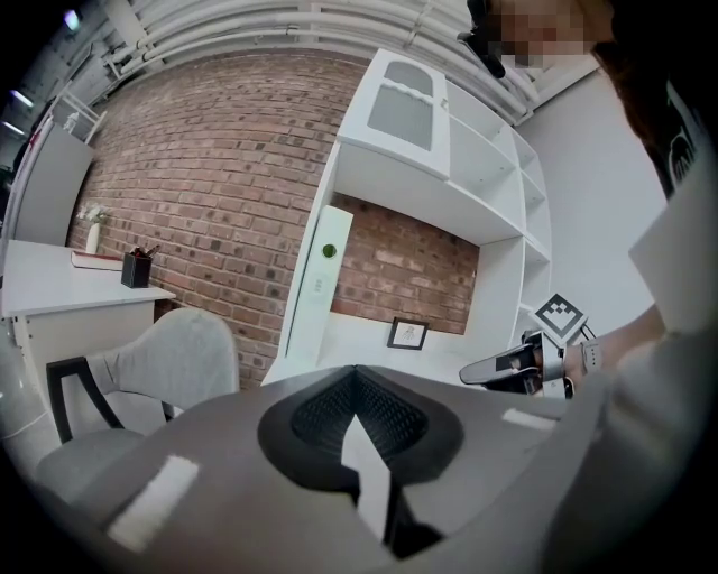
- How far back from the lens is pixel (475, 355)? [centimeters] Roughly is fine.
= 58
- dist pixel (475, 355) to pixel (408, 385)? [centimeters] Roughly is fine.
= 73
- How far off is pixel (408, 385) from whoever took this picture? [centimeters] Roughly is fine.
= 8
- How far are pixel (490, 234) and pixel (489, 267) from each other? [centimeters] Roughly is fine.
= 14
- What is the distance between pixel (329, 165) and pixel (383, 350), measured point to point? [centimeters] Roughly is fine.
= 55
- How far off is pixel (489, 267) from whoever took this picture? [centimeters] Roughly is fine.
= 61
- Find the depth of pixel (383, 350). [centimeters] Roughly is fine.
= 54
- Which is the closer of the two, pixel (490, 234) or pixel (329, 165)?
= pixel (329, 165)
